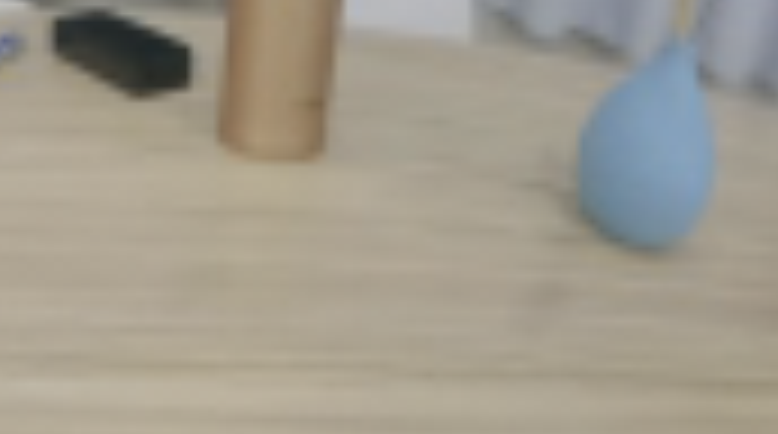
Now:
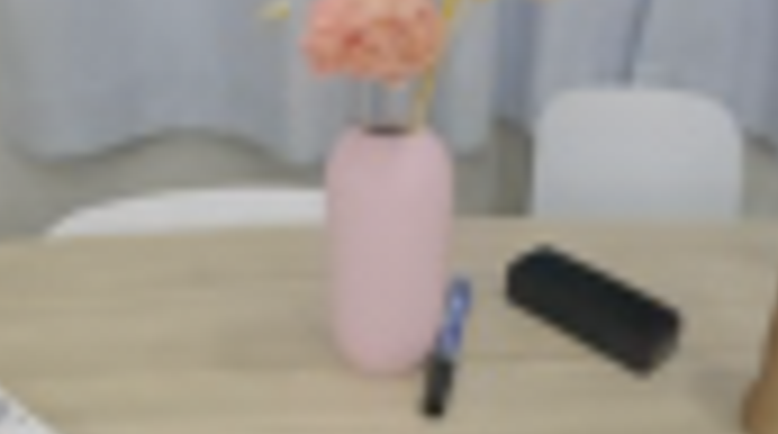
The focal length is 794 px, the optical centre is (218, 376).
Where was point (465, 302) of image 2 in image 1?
[14, 52]
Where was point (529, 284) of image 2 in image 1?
[75, 39]
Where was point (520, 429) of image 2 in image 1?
out of view
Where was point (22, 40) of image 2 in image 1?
out of view
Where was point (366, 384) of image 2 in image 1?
out of view
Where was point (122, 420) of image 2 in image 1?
out of view
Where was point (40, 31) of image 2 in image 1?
out of view
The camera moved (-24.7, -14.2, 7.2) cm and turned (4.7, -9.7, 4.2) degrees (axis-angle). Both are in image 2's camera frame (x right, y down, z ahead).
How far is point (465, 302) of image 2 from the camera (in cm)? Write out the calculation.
In image 1: (14, 52)
Lens distortion: too large to triangulate
Depth by eye: about 52.5 cm
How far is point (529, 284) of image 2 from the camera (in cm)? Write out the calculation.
In image 1: (75, 39)
Lens distortion: too large to triangulate
Depth by eye: about 50.4 cm
